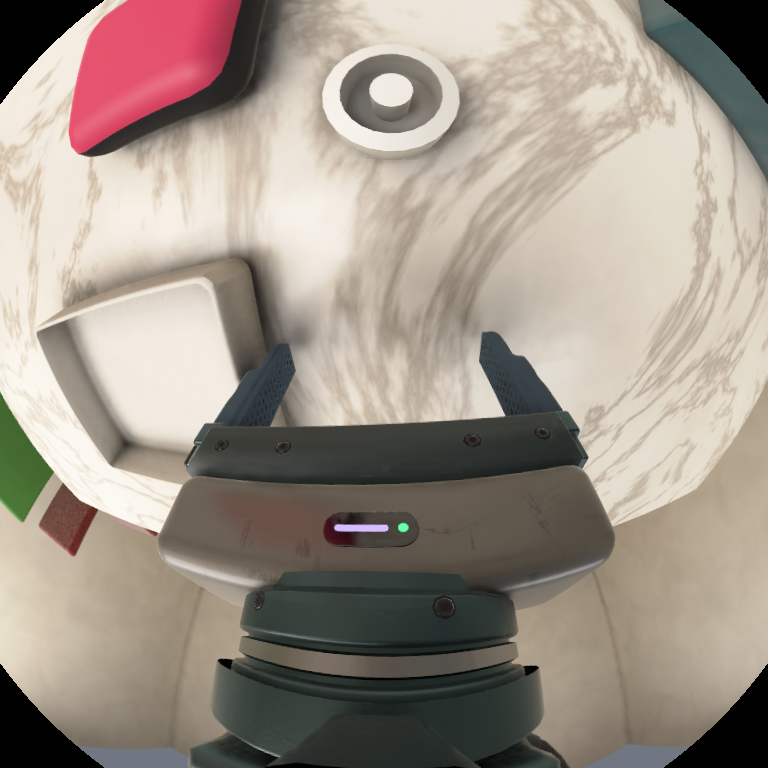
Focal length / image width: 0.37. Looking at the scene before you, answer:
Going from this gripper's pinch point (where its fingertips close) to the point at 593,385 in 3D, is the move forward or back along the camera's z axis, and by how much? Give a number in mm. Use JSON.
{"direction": "forward", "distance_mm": 31}

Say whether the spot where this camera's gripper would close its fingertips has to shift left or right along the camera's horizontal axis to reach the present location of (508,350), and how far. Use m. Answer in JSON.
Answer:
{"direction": "right", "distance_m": 0.062}

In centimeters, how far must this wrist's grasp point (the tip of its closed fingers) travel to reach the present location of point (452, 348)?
4.6

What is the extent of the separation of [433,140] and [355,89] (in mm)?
54

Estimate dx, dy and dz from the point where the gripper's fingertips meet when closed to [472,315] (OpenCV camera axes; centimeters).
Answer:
(5.3, -2.3, 0.3)

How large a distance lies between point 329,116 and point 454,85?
0.187ft

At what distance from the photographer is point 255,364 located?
160mm

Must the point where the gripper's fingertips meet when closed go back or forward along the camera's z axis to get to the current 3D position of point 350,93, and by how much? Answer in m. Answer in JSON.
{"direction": "back", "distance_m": 0.074}

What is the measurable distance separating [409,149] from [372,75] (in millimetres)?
55

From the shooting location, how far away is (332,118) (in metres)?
0.084

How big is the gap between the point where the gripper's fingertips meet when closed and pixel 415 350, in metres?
0.026

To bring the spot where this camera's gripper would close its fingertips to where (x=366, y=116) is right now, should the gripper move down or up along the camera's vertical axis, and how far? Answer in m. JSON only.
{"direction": "up", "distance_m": 0.113}

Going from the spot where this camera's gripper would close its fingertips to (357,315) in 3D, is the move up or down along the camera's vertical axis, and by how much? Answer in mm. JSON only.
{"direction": "up", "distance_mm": 22}

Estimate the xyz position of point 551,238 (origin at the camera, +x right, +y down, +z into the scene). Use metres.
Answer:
(0.099, -0.086, 0.134)

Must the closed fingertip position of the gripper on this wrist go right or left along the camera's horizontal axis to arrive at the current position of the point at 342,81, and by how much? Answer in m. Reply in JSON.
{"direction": "left", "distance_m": 0.018}

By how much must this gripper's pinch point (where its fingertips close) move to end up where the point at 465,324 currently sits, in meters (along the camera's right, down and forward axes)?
(0.050, -0.018, 0.006)

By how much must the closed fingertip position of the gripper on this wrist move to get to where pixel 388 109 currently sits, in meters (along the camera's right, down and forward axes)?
(0.001, -0.098, -0.081)

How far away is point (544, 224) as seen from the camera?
0.425 feet

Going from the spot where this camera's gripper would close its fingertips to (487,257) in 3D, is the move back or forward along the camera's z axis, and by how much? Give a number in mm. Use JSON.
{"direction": "back", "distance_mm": 18}

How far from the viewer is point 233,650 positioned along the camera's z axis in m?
1.747
